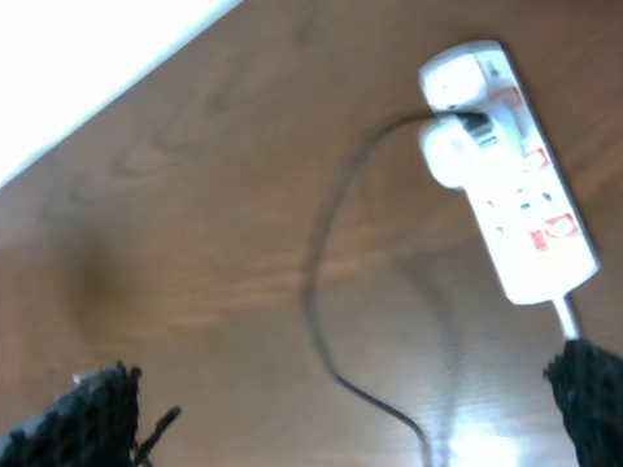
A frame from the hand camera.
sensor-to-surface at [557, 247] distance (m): 0.303
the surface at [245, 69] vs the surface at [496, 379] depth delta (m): 0.143
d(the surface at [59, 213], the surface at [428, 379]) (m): 0.608
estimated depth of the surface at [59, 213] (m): 0.676
